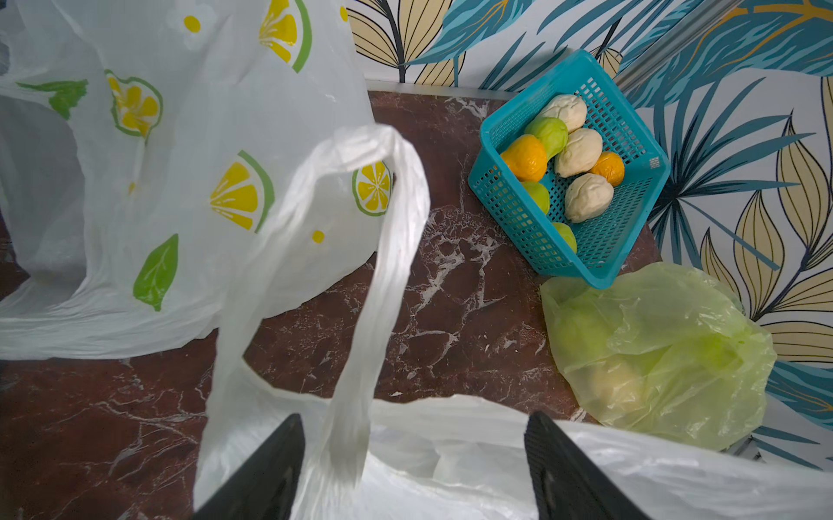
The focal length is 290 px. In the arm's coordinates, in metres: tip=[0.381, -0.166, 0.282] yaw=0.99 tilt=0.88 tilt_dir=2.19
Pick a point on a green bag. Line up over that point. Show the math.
Green bag: pixel (664, 358)
Spot straight below the gripper: (320, 383)
Gap right in the picture ~ 0.411 m
Gap up in the picture ~ 0.026 m
Picture right, in the arm's axes = (cos(yaw), sin(yaw)) = (cos(0.99), sin(0.99)) = (0.549, 0.836)
Picture up, in the arm's axes = (-sin(yaw), cos(yaw)) = (-0.836, 0.549)
Move = gap right * picture right + gap up * picture up = 0.411 * (0.549, 0.836) + 0.026 * (-0.836, 0.549) = (0.204, 0.358) m
Goal = tip + move = (0.381, -0.166) + (0.204, 0.358) = (0.585, 0.192) m
Distance to move = sqrt(0.204**2 + 0.358**2) = 0.412 m
Lined up to begin with (within 0.02 m)? 0.412 >= 0.02, so no
